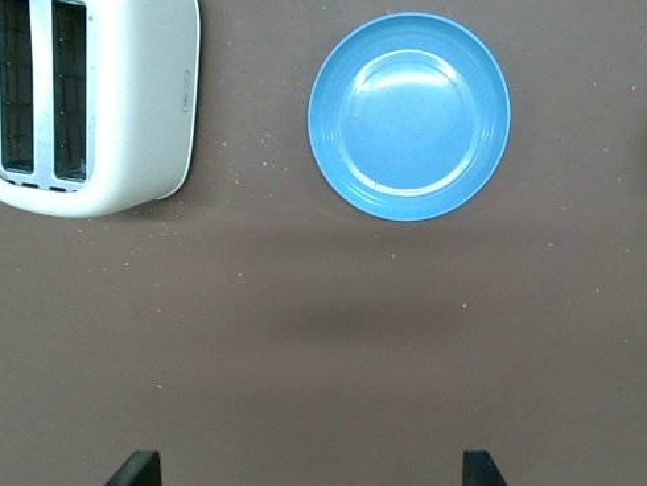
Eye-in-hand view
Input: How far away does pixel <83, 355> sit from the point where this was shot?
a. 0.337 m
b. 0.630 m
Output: b
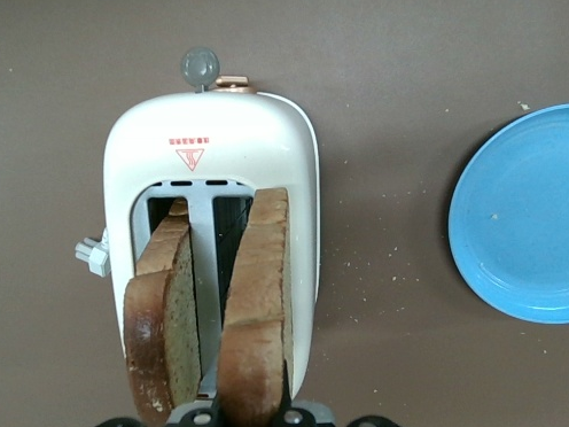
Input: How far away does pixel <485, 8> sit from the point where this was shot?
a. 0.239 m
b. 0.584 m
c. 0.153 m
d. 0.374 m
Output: d
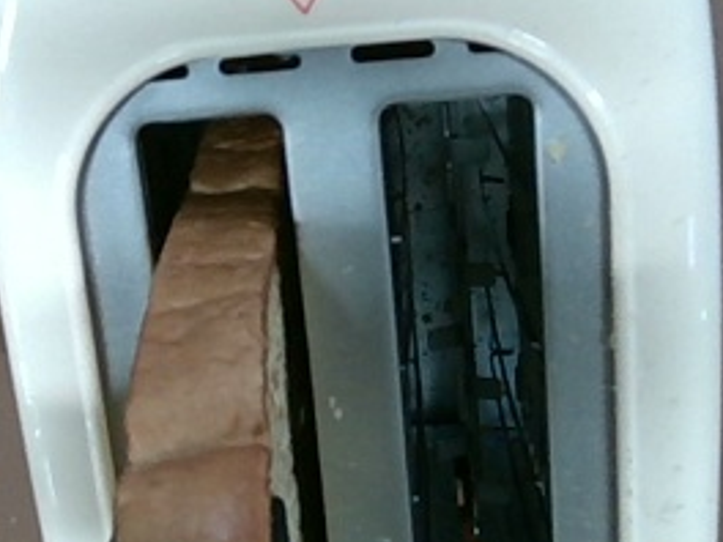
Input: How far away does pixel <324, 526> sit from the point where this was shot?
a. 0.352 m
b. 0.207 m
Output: b
